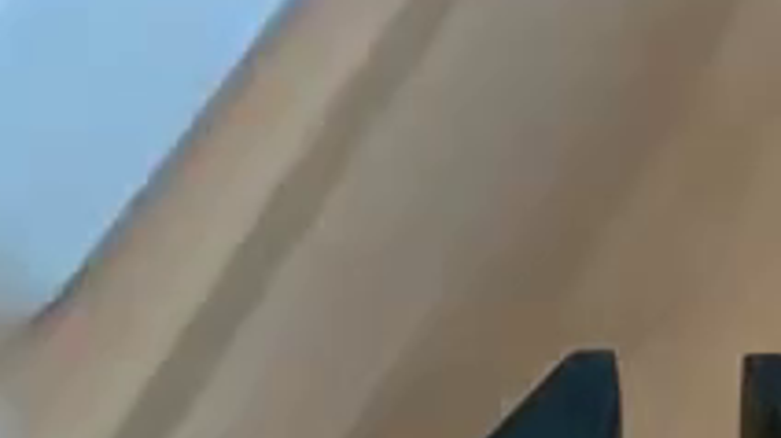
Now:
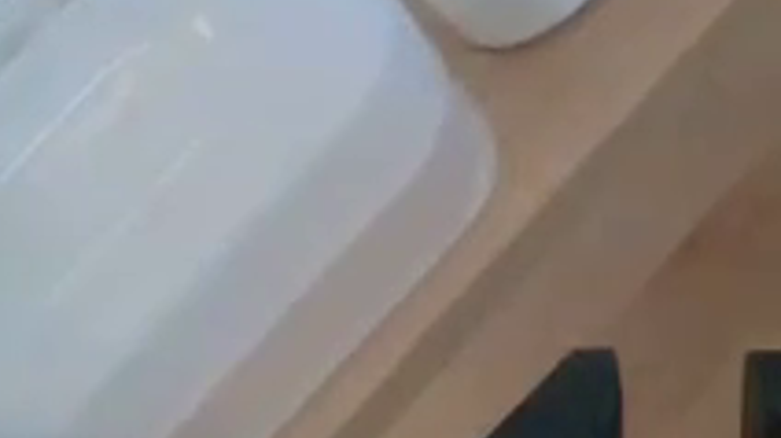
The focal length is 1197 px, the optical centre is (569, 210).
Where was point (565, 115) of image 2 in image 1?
[79, 399]
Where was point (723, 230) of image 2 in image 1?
[396, 401]
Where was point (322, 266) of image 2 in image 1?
out of view
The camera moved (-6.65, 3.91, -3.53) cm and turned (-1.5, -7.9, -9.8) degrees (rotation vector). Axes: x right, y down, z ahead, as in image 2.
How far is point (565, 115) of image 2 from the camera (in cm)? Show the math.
Same point in image 1: (79, 399)
Lens distortion: small
Corrected for the turn = (79, 399) rotated by (1.5, 7.9, 9.8) degrees = (242, 291)
Parallax in x = 242 − 565 = -323 px
Pixels from centre = 242 − 569 = -327 px
Depth = (focal length × move right − pixels from centre × move ahead) ÷ parallax = (1197 × (-6.65) − (-327) × (-3.53)) ÷ (-323) = (-7960.05 − 1154.31) ÷ (-323) = -9114.36 ÷ (-323) = 28.2 cm
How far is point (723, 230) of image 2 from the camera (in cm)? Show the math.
Same point in image 1: (396, 401)
Lens distortion: small
Corrected for the turn = (396, 401) rotated by (1.5, 7.9, 9.8) degrees = (535, 349)
Parallax in x = 535 − 723 = -188 px
Pixels from centre = 535 − 569 = -34 px
Depth = (focal length × move right − pixels from centre × move ahead) ÷ parallax = (1197 × (-6.65) − (-34) × (-3.53)) ÷ (-188) = (-7960.05 − 120.02) ÷ (-188) = -8080.07 ÷ (-188) = 43.0 cm
